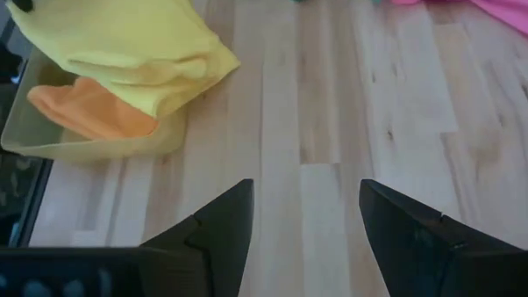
Q1. From the tips of the fingers, how far forward along the approach axis is the translucent yellow tray at column 34, row 138?
A1. Roughly 217 mm

Q2. I need to line up with the translucent yellow tray at column 34, row 138. How far sideways?
A2. 303 mm left

Q3. Determine whether the pink cloth at column 521, row 2 is within 600 mm of the end-effector fingertips.
A3. Yep

